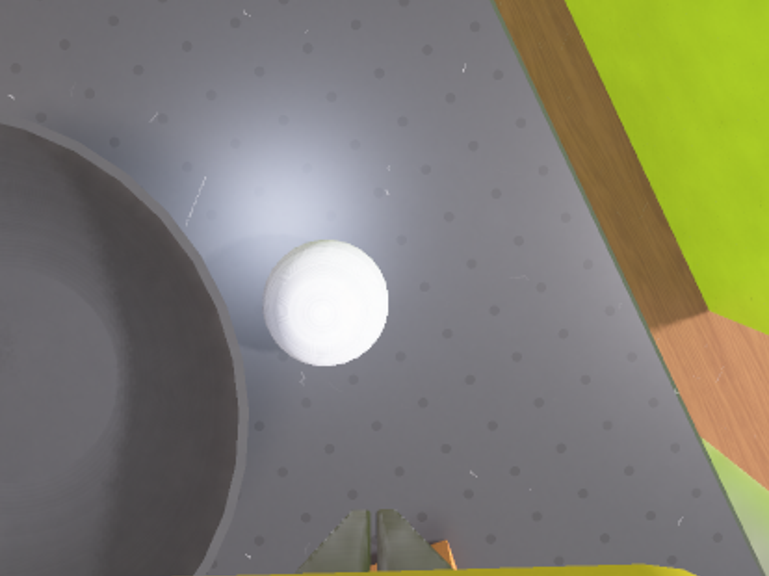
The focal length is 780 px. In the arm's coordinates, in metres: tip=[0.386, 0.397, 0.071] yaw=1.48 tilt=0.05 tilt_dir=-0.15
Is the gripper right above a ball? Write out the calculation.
Ball: pixel (325, 303)
Where the gripper would land: (372, 337)
Gap right in the picture ≈ -0.015 m
Gap up in the picture ≈ 0.020 m
Picture right, in the arm's axes = (cos(yaw), sin(yaw)) = (cos(1.48), sin(1.48)) = (0.091, 0.996)
Picture up, in the arm's axes = (-sin(yaw), cos(yaw)) = (-0.996, 0.091)
Move = gap right × picture right + gap up × picture up = -0.015 × (0.091, 0.996) + 0.020 × (-0.996, 0.091) = (-0.021, -0.013) m
New position = tip + move = (0.386, 0.397) + (-0.021, -0.013) = (0.365, 0.384) m
Length of the move = √((-0.021)² + (-0.013)²) = 0.025 m
Lined up (within 0.02 m)? 0.025 ≥ 0.02, so no
